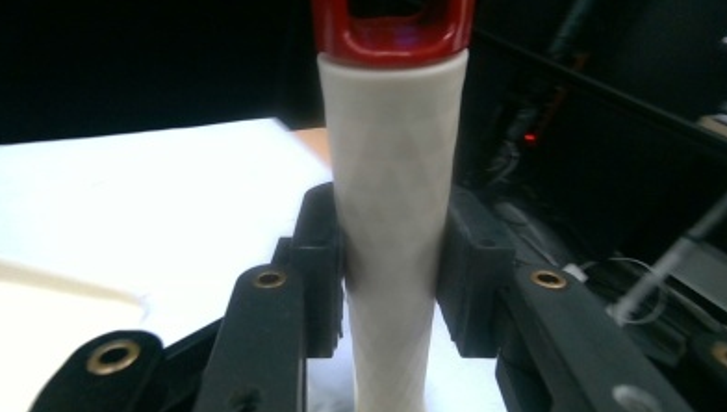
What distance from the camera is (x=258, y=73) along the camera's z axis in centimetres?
107.3

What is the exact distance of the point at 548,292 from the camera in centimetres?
7.0

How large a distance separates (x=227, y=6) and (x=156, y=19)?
0.162 meters

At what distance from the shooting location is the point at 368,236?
0.084m

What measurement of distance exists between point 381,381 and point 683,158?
151.2cm

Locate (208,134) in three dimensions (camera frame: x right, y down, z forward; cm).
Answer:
(-15.8, -7.3, 40.5)

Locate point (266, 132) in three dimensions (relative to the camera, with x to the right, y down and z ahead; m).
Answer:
(-0.106, -0.080, 0.437)

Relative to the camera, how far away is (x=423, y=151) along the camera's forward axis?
0.240 ft

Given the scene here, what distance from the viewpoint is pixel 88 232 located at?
26.2cm

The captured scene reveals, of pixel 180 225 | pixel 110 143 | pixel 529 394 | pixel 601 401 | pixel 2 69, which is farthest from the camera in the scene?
pixel 2 69

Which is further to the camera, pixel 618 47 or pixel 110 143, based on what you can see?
pixel 618 47

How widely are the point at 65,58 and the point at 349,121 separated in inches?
35.81

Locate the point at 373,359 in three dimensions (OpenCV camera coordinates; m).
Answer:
(0.003, 0.040, 0.106)

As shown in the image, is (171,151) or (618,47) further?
(618,47)

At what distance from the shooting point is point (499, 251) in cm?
7.7

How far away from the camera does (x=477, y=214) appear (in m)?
0.090

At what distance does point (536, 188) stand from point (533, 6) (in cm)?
80.5

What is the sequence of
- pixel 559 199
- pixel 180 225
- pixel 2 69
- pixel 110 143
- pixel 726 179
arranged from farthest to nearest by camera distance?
pixel 559 199
pixel 726 179
pixel 2 69
pixel 110 143
pixel 180 225

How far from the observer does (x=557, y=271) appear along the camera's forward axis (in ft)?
0.252

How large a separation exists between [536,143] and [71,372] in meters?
1.916

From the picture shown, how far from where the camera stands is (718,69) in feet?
3.997

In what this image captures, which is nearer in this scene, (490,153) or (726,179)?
(726,179)
